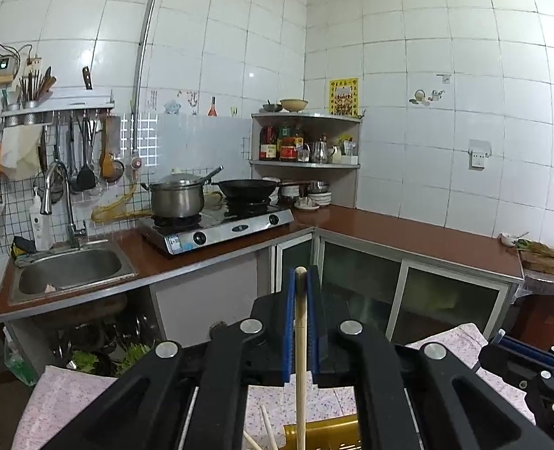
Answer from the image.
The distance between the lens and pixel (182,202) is 109.4 cm.
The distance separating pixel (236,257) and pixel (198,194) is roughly 32.9 cm.
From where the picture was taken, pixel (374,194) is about 180.5 cm away.
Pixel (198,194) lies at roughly 114.4 cm from the camera.
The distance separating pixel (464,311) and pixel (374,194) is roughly 104.1 cm.
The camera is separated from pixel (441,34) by 118.0 cm.
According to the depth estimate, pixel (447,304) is 106.2 cm from the camera.
